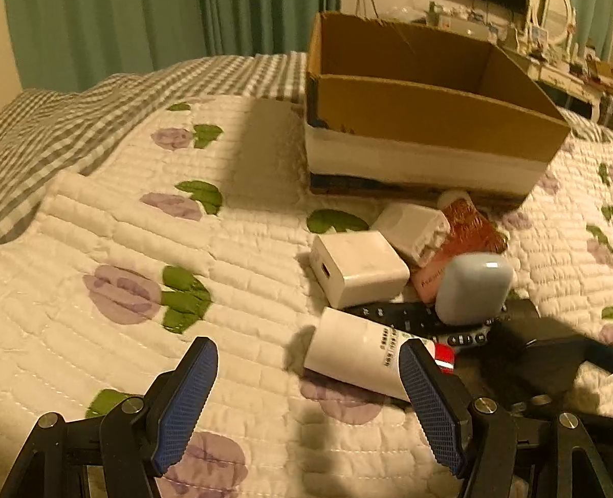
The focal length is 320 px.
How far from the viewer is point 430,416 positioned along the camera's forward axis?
82 millimetres

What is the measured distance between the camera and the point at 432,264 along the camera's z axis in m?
0.203

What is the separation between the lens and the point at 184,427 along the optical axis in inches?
3.04

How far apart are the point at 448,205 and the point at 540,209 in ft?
0.427

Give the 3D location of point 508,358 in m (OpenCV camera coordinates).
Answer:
(0.112, 0.059, 0.140)

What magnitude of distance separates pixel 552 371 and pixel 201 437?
7.02 inches

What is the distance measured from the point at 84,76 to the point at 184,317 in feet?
4.035

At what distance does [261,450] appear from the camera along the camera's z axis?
0.395 ft

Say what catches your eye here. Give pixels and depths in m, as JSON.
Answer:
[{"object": "white bottle", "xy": [359, 359], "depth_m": 0.147}]

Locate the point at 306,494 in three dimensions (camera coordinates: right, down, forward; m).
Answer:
(0.000, 0.107, 0.107)

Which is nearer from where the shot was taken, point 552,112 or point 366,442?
point 366,442

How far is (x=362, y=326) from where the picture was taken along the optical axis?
0.156 meters

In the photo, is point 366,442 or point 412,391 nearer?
point 412,391

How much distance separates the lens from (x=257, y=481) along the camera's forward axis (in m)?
0.107

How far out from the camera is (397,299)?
0.208m

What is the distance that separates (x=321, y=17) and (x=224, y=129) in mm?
165

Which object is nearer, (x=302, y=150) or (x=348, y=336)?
(x=348, y=336)

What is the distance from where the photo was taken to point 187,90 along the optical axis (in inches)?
14.21
